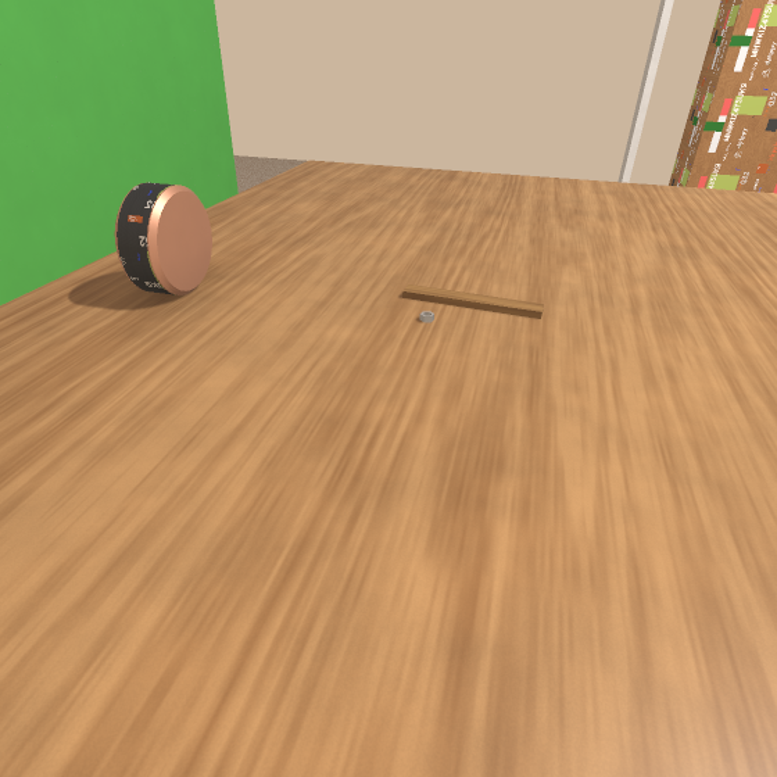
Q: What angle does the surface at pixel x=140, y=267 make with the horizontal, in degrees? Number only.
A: 80
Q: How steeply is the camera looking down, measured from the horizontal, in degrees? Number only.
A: 33
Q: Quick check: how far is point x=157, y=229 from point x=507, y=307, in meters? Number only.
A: 0.269
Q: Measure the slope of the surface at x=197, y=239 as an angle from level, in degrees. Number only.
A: 90
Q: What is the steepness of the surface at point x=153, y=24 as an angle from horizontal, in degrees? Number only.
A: 90
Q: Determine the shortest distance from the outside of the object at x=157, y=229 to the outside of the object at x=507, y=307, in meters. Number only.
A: 0.170
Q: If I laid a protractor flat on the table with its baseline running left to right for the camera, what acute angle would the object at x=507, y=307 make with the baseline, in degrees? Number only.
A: 19
